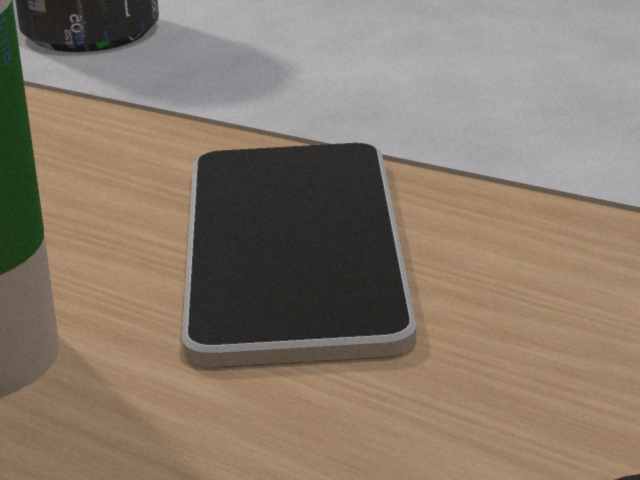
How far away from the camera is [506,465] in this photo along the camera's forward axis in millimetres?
428

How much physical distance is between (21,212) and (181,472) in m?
0.091

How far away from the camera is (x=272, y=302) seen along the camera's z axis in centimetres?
49.8

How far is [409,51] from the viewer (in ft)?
2.339

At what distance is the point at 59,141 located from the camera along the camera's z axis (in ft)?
2.109

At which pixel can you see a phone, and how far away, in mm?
(294,259), 524 mm

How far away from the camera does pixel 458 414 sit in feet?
1.482

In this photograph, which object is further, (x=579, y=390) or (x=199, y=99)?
(x=199, y=99)

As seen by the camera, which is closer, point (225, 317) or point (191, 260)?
point (225, 317)

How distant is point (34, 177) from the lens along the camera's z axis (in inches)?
18.28

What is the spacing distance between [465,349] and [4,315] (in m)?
0.141

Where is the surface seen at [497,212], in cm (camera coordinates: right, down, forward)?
(6.5, -1.0, 56.7)

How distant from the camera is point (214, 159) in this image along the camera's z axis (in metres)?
0.600

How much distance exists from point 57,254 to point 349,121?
0.149 metres

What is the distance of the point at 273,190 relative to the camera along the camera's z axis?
57.3 cm

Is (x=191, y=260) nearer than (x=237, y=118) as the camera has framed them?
Yes

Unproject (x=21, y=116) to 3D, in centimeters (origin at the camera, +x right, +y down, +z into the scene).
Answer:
(-8.6, -3.6, 45.0)

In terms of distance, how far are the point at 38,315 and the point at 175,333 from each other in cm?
4.8
